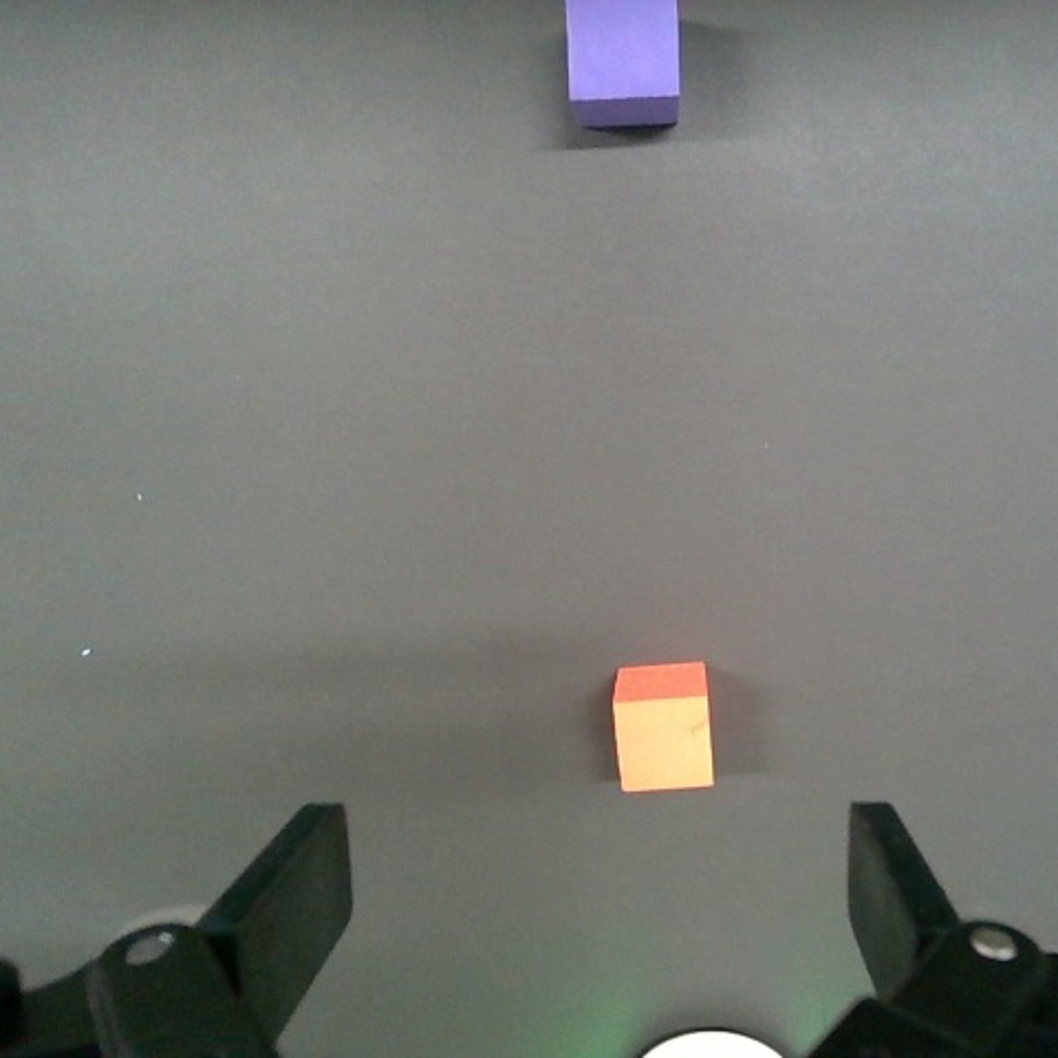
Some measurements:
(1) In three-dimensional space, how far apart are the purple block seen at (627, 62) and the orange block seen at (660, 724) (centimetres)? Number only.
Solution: 39.2
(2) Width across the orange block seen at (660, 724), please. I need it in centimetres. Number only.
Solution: 6.4
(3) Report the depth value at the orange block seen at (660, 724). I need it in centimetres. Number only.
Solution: 54.9
